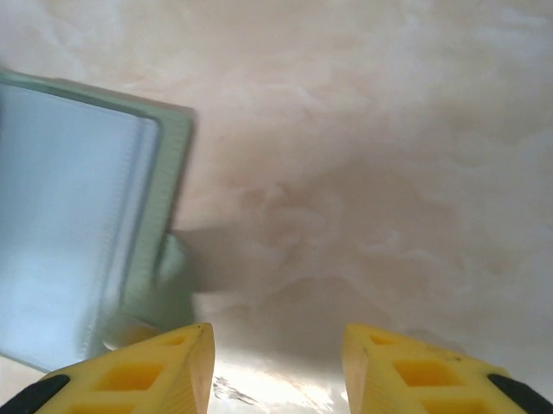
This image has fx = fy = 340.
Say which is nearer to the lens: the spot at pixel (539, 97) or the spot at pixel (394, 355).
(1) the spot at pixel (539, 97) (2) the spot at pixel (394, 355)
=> (2) the spot at pixel (394, 355)
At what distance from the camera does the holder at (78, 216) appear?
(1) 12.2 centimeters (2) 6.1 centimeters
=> (1) 12.2 centimeters
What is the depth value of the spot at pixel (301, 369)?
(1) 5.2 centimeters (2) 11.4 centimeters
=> (2) 11.4 centimeters
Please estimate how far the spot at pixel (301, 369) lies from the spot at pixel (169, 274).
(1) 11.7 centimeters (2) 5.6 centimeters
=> (2) 5.6 centimeters
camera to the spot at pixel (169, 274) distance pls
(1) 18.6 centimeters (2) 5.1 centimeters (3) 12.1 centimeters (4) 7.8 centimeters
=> (3) 12.1 centimeters
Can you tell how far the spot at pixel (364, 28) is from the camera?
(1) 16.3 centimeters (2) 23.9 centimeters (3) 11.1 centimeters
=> (3) 11.1 centimeters
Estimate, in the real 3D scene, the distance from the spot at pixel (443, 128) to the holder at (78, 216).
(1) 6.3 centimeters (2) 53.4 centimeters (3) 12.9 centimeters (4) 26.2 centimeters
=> (3) 12.9 centimeters
